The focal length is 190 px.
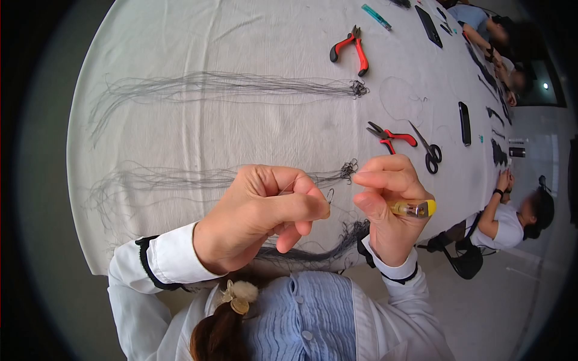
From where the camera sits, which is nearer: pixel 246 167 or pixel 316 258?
pixel 246 167

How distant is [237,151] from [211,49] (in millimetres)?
166

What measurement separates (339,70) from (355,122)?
92mm

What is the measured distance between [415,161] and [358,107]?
171 mm

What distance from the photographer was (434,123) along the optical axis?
34.1 cm

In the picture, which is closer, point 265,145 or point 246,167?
point 246,167

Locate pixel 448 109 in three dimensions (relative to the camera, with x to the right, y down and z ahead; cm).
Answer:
(40.8, -20.3, 36.0)

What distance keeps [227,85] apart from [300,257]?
27.5 centimetres

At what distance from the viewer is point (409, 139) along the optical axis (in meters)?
0.301

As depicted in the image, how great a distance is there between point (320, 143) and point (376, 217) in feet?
0.509

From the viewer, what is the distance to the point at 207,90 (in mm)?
205

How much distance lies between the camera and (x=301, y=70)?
0.789 ft

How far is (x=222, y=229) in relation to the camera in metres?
0.106

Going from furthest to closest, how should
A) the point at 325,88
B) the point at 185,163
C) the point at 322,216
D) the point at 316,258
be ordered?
the point at 316,258 → the point at 325,88 → the point at 185,163 → the point at 322,216

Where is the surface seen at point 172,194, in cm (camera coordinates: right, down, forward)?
(-17.6, 1.7, 20.9)

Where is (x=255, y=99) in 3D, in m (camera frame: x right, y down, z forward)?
(-0.061, -0.112, 0.227)

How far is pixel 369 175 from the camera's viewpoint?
0.119m

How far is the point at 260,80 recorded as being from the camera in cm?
22.6

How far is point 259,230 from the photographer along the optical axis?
4.35 inches

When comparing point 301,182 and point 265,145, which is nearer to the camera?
point 301,182

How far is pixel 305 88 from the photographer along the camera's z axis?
0.245 meters

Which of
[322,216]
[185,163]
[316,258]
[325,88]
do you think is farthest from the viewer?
[316,258]

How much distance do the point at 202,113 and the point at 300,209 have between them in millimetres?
194
